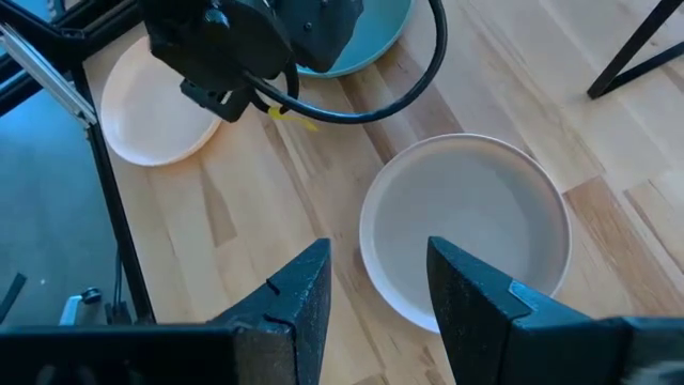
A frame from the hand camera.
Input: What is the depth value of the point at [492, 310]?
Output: Close to 2.6 inches.
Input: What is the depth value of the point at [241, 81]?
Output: Close to 7.9 inches.
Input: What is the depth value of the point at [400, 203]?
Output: Close to 13.9 inches.
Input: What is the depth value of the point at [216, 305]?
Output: Close to 15.1 inches.
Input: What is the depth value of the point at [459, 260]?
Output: Close to 3.4 inches.
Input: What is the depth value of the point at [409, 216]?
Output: Close to 13.8 inches.
